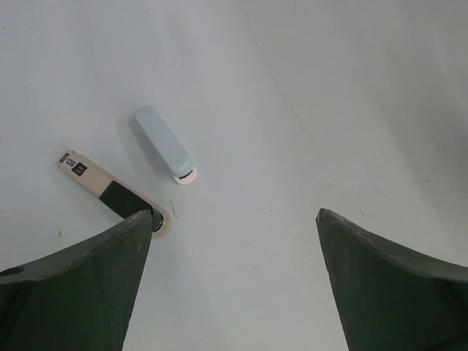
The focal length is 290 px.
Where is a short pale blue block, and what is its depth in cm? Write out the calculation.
Pixel: (164, 143)
Opposite edges: (142, 108), (191, 180)
Span in the image = sqrt((191 - 142)^2 + (180 - 108)^2) = 87 px
Physical span: about 11.2 cm
Depth = focal length * physical span / span in the image = 290 * 11.2 / 87 = 37.3 cm
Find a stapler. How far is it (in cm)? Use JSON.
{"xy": [110, 191], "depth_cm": 30.0}
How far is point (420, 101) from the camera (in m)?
0.407
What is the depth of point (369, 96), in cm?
40.6
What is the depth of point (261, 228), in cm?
34.8
